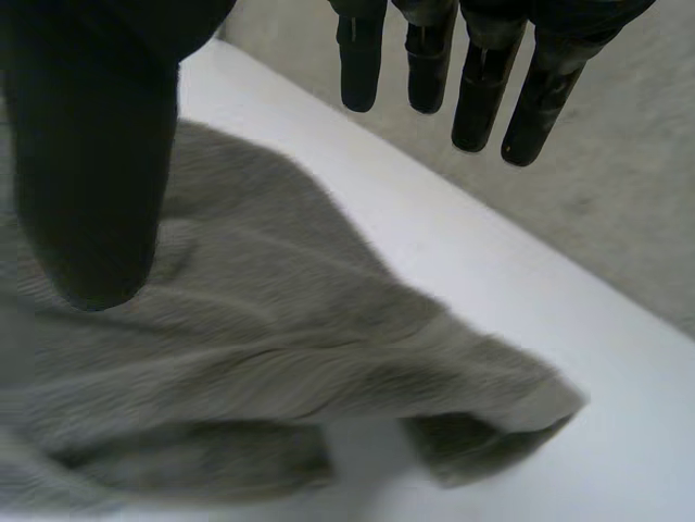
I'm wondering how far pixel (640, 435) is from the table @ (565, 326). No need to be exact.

~13 cm

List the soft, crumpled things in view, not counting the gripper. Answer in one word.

Cloth

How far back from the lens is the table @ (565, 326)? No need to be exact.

~48 cm

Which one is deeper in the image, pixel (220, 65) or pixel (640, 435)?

pixel (220, 65)

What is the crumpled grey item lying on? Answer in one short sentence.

It is lying on a smooth white surface.

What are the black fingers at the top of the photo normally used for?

They are used for gripping and picking up objects.

